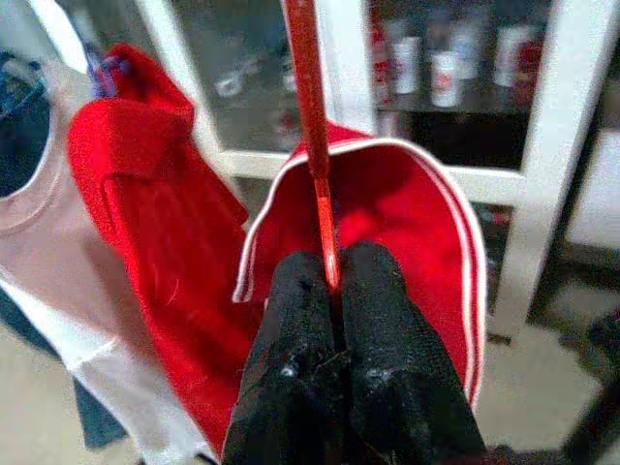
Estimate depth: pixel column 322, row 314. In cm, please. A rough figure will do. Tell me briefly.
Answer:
The range from the camera to pixel column 322, row 314 is 7 cm.
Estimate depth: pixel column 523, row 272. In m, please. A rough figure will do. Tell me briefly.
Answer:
The camera sees pixel column 523, row 272 at a depth of 0.75 m.
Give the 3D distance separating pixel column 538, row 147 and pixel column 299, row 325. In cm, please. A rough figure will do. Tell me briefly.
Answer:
Measured in 3D, the distance from pixel column 538, row 147 to pixel column 299, row 325 is 64 cm.
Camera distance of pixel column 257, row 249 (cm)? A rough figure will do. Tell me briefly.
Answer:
Along the camera's viewing axis, pixel column 257, row 249 is 13 cm out.
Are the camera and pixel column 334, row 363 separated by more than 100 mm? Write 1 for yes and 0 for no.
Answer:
0
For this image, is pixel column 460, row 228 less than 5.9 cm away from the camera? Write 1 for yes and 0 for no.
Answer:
0
